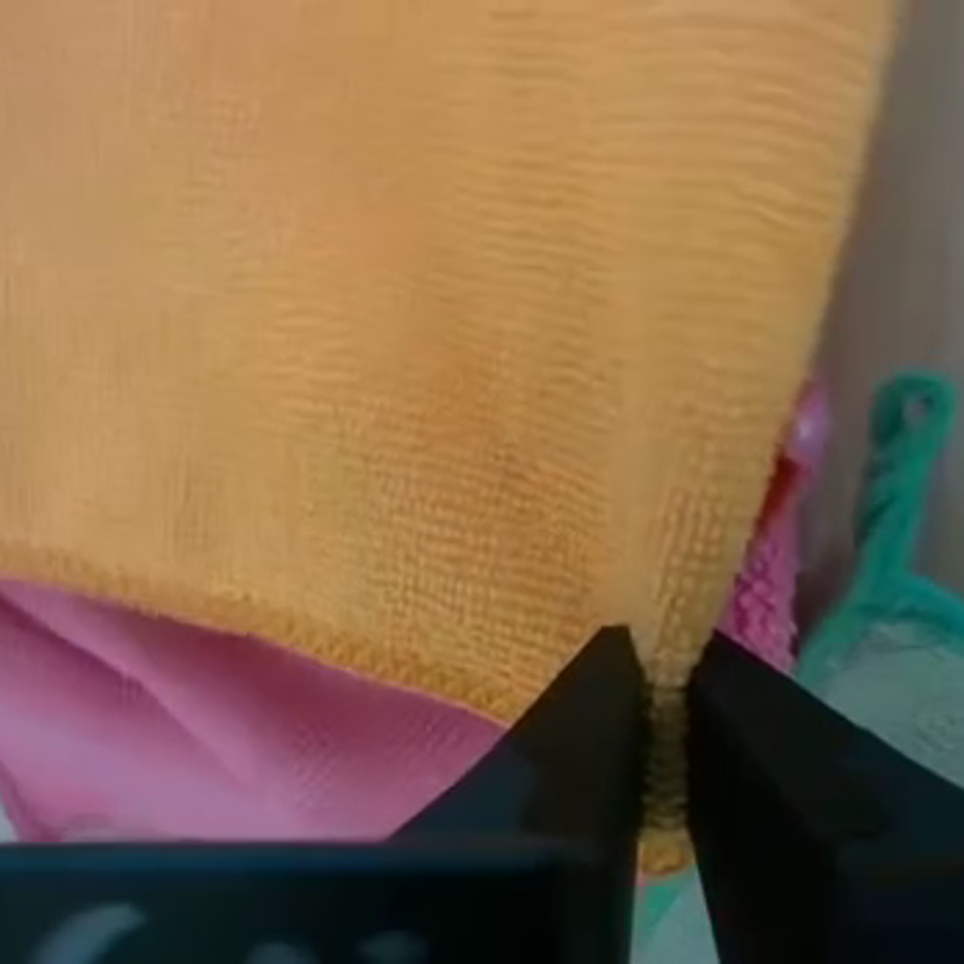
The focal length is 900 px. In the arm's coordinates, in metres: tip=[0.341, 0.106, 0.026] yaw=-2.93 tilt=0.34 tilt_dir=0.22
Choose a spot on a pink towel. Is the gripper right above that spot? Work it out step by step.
Pink towel: pixel (145, 704)
Where the gripper would land: (702, 558)
Offset right in the picture ≈ -0.096 m
Offset up in the picture ≈ -0.034 m
Picture right, in the arm's axes = (cos(yaw), sin(yaw)) = (cos(-2.93), sin(-2.93)) = (-0.978, -0.210)
Picture up, in the arm's axes = (-sin(yaw), cos(yaw)) = (0.210, -0.978)
Move = offset right * picture right + offset up * picture up = -0.096 * (-0.978, -0.210) + (-0.034) * (0.210, -0.978) = (0.087, 0.053) m
Target = tip + move = (0.341, 0.106) + (0.087, 0.053) = (0.428, 0.159) m
Length of the move = sqrt(0.087^2 + 0.053^2) = 0.102 m
Lined up (within 0.02 m)? 0.102 >= 0.02, so no
